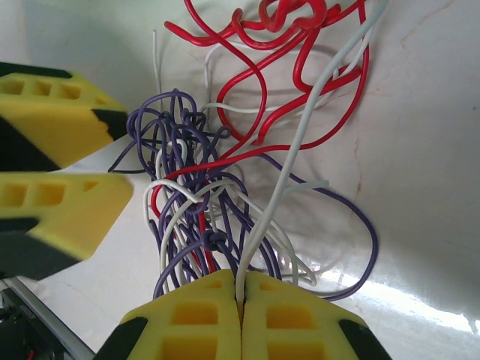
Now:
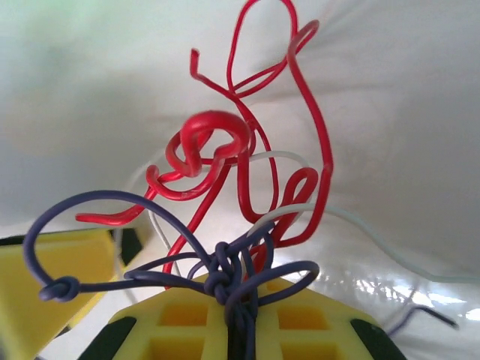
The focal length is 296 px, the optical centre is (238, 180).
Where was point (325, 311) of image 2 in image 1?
on the gripper
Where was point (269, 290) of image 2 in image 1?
on the gripper
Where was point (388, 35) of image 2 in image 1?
out of view
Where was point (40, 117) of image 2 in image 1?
hidden
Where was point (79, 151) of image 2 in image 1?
hidden
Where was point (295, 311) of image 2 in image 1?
on the gripper
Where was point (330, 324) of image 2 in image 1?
on the gripper
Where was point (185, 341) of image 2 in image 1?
on the gripper
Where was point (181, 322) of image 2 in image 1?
on the gripper
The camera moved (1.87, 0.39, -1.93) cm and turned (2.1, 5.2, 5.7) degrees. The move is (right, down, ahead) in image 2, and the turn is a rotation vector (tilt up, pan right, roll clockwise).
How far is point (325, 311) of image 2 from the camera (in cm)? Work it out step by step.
In image 1: it moves with the camera, so can't triangulate
Depth: about 6.6 cm
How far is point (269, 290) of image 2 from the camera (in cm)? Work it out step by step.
In image 1: it moves with the camera, so can't triangulate
Depth: about 7.6 cm
